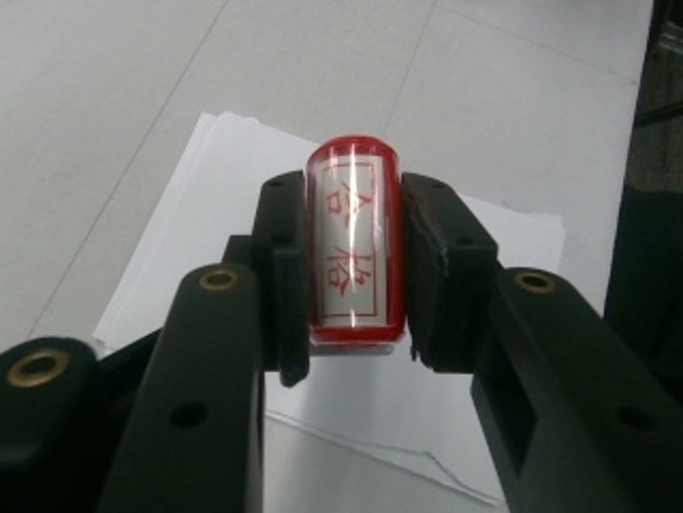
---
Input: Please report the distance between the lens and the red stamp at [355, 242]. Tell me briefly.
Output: Approximately 10.2 cm.
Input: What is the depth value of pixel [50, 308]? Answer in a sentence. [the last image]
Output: I'd estimate 16.3 cm.
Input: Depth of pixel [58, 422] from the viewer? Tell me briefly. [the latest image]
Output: 5.1 cm, roughly.
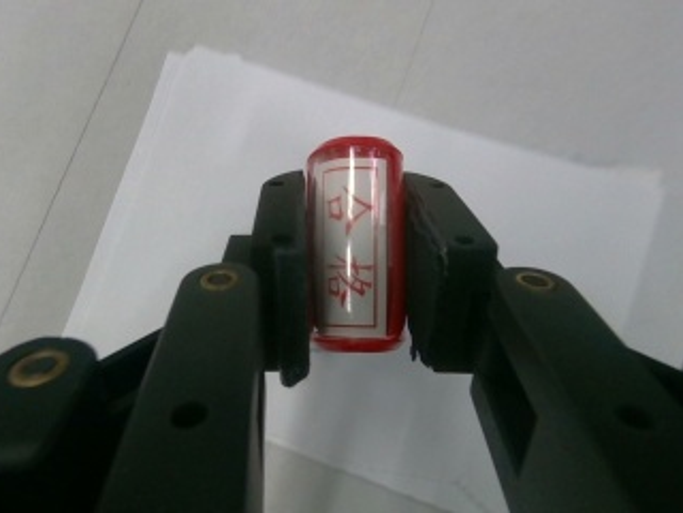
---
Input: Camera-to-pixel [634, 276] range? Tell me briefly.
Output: Somewhere near 14.2 cm.
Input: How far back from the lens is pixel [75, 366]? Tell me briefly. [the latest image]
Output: Looks like 6.0 cm.
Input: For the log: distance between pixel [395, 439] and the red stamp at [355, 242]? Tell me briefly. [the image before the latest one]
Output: 9.2 cm or so.
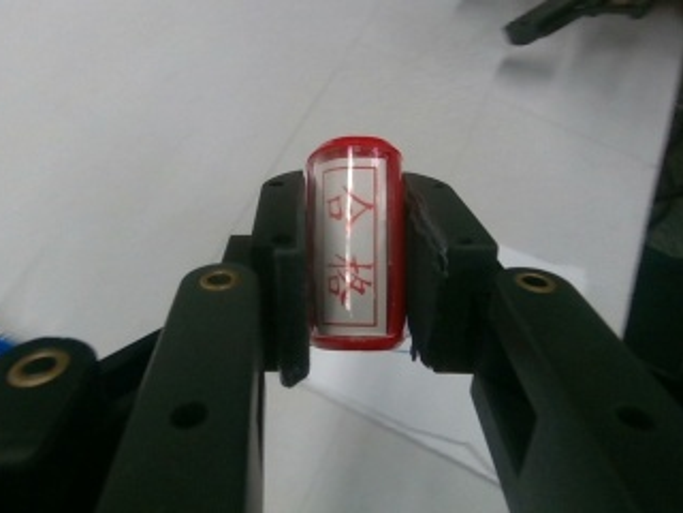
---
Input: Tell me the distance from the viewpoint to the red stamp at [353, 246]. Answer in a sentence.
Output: The camera is 10.2 cm from the red stamp at [353, 246].
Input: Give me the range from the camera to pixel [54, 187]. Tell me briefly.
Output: 24.3 cm, roughly.
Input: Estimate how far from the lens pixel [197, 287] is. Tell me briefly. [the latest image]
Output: Around 7.6 cm.
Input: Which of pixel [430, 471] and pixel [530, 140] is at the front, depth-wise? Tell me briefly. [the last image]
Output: Pixel [430, 471], it seems.
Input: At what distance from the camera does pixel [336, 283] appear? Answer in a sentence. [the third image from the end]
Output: The depth is 10.1 cm.
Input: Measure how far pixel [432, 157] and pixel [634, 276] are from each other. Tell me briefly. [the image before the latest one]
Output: Roughly 7.0 cm.
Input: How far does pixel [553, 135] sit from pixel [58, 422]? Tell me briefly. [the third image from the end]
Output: About 22.1 cm apart.
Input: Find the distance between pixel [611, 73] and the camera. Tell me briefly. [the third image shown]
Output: Looks like 31.0 cm.
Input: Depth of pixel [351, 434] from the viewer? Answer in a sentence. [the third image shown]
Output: It's about 20.6 cm away.
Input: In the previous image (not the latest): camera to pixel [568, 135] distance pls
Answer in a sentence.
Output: The depth is 14.8 cm.
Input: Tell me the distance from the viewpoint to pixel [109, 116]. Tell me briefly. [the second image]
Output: About 14.6 cm.
